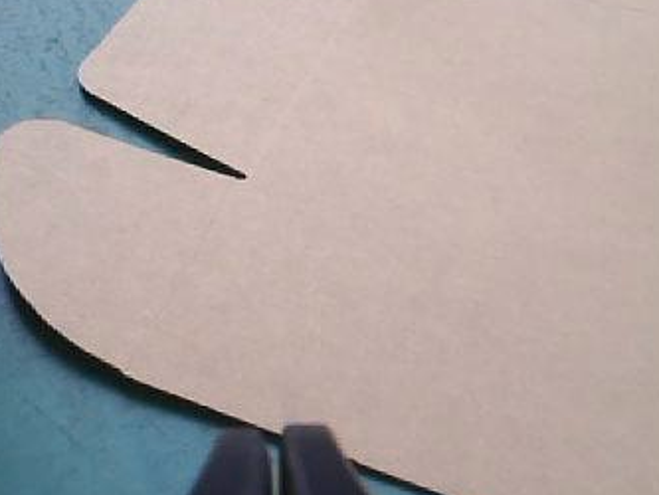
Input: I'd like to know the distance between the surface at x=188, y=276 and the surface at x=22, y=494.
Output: 98 mm
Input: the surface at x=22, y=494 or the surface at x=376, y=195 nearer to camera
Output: the surface at x=22, y=494
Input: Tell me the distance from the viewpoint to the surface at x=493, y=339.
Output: 339 mm
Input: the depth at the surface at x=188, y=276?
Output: 351 mm
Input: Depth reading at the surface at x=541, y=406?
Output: 321 mm
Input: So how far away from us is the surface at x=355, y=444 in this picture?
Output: 307 mm
